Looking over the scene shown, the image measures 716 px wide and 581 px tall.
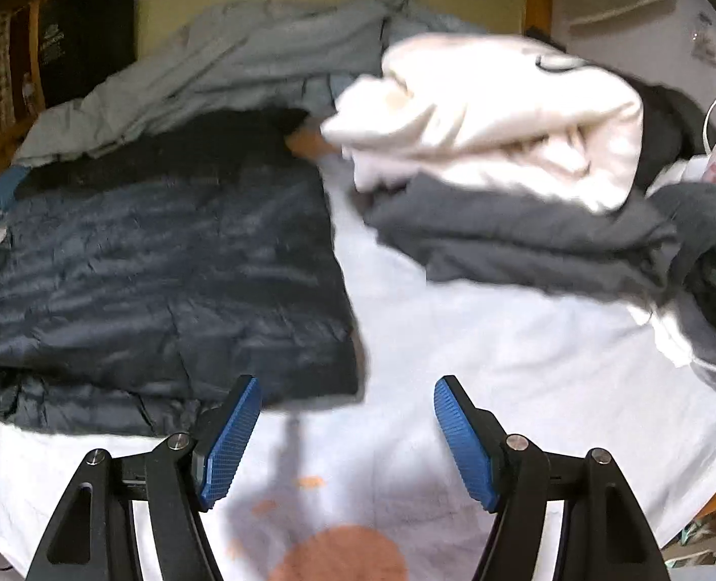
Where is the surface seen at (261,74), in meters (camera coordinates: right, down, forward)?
(-0.230, -0.527, 0.596)

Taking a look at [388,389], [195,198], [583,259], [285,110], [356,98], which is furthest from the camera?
[285,110]

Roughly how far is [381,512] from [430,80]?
0.944 ft

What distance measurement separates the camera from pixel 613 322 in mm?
186

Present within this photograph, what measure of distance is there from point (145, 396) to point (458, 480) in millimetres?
174

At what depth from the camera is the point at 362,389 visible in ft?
0.53

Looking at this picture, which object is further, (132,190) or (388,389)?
(132,190)

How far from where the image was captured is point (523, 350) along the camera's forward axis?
0.18 m

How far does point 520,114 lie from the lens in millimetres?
170

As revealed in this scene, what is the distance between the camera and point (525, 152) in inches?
8.07

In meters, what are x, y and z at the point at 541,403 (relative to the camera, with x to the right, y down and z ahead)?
(0.108, 0.065, 0.152)

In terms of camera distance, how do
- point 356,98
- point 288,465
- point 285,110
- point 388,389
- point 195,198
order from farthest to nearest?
point 285,110 > point 195,198 > point 356,98 > point 388,389 > point 288,465

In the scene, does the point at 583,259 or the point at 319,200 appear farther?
the point at 319,200

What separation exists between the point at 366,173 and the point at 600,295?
225 mm

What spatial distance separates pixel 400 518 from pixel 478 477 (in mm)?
72

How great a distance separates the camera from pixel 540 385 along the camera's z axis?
0.16m

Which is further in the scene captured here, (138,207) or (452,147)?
(138,207)

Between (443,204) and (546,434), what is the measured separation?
0.545 feet

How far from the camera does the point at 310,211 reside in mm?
266

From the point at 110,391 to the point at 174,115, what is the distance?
0.78 m

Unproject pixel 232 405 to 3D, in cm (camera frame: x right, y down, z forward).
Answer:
(-3.9, 3.6, 8.7)

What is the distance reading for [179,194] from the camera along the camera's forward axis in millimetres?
271

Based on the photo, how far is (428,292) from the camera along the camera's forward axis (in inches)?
8.61
